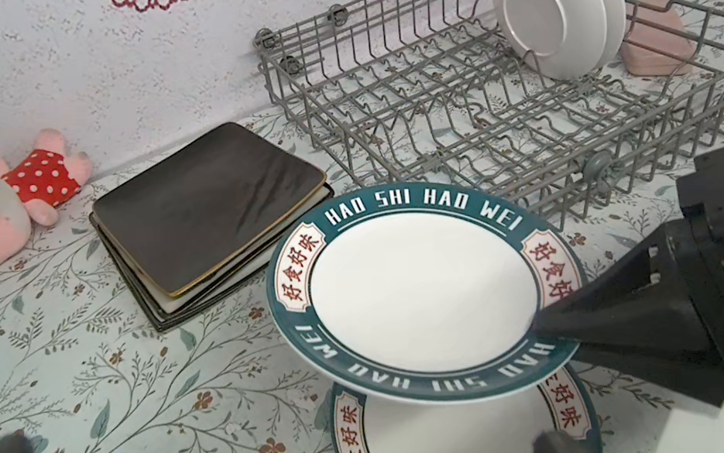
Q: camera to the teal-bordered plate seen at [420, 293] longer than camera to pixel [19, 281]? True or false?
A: false
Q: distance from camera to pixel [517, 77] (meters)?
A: The camera is 0.735 m from pixel [517, 77].
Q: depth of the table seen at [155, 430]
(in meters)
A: 0.431 m, roughly.
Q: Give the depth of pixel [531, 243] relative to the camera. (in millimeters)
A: 345 mm, roughly.
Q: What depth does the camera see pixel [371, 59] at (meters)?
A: Somewhere near 0.832 m.
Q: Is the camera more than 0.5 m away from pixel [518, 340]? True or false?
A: false
